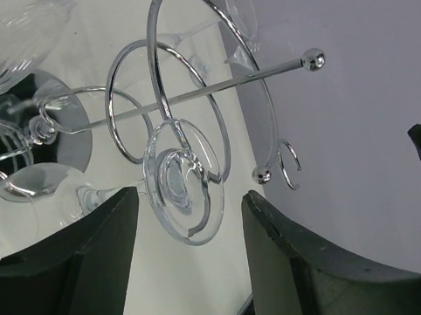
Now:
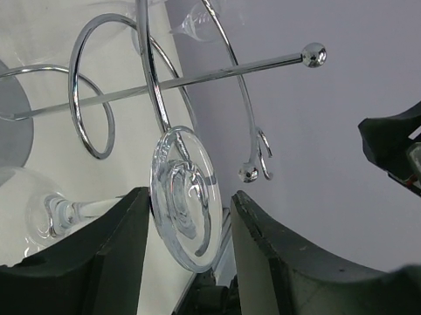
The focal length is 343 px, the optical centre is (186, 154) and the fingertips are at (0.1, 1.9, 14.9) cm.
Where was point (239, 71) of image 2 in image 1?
[260, 75]
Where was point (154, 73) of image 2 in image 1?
[159, 78]
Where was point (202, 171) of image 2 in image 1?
[201, 159]
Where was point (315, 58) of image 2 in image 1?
[315, 61]
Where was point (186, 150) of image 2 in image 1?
[186, 140]
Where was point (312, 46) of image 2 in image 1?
[310, 51]
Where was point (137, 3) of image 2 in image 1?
[151, 24]
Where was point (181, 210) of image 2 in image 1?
[176, 193]
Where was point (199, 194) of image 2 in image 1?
[198, 176]
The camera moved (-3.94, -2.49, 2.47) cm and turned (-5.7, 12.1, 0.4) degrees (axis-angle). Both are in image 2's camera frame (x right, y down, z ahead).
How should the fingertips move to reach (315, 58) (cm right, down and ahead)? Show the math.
In image 1: (315, 61)
Lens distortion: small
With the camera's turn undone = (315, 61) rotated by (5.7, -12.1, -0.4) degrees = (239, 29)
Shift in x = 239 - 315 = -76 px
Pixels from centre = 239 - 186 = 53 px
Depth = (focal length * move right - pixels from centre * move ahead) / shift = (343 * (-3.94) - 53 * 2.47) / (-76) = (-1351.42 - 130.91) / (-76) = -1482.33 / (-76) = 19.5 cm
Right of the camera = (x - centre x) * depth / focal length = (315 - 186) * 19.5 / 343 = 7.3 cm
Down from the camera = (y - centre y) * depth / focal length = (58 - 154) * 19.5 / 343 = -5.5 cm
Offset = (right, down, depth) - fingertips = (7.3, -5.5, 19.5) - (0.1, 1.9, 14.9) = (7.2, -7.4, 4.6) cm
Would closing now pinch that exact spot? no
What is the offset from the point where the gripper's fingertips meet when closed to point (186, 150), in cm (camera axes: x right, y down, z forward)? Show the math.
In image 1: (186, 140)
Lens distortion: small
With the camera's turn undone = (186, 140) rotated by (5.7, -12.1, -0.4) degrees = (112, 105)
Shift in x = 112 - 186 = -74 px
Pixels from centre = 112 - 186 = -74 px
Depth = (focal length * move right - pixels from centre * move ahead) / shift = (343 * (-3.94) - (-74) * 2.47) / (-74) = (-1351.42 - (-182.78)) / (-74) = -1168.64 / (-74) = 15.8 cm
Right of the camera = (x - centre x) * depth / focal length = (186 - 186) * 15.8 / 343 = 0.0 cm
Down from the camera = (y - centre y) * depth / focal length = (150 - 154) * 15.8 / 343 = -0.2 cm
Offset = (right, down, depth) - fingertips = (0.0, -0.2, 15.8) - (0.1, 1.9, 14.9) = (-0.1, -2.1, 0.9) cm
Would closing now pinch that exact spot? no
